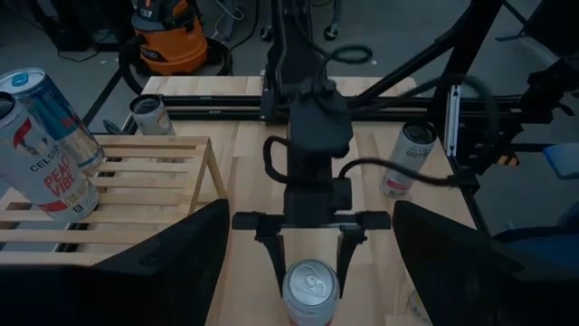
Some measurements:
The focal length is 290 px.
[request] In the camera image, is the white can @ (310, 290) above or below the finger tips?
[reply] below
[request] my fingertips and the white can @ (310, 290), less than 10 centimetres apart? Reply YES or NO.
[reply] NO
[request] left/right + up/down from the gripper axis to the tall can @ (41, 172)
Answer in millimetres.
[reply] 263 left, 50 down
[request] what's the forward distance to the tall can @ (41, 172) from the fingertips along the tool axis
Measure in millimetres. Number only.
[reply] 175
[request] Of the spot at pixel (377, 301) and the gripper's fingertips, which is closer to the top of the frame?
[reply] the gripper's fingertips
